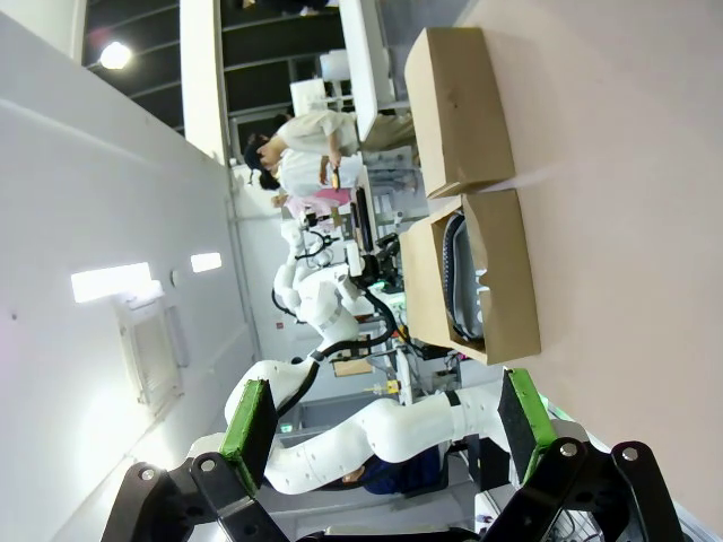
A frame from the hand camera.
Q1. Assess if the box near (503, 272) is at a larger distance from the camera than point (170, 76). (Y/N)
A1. N

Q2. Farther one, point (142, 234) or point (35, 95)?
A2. point (142, 234)

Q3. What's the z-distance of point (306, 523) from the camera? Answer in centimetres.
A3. around 377 cm

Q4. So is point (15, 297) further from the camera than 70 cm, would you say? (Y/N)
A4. Y

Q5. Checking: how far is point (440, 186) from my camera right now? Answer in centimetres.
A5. around 59 cm

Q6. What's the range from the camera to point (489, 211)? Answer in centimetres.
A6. around 55 cm

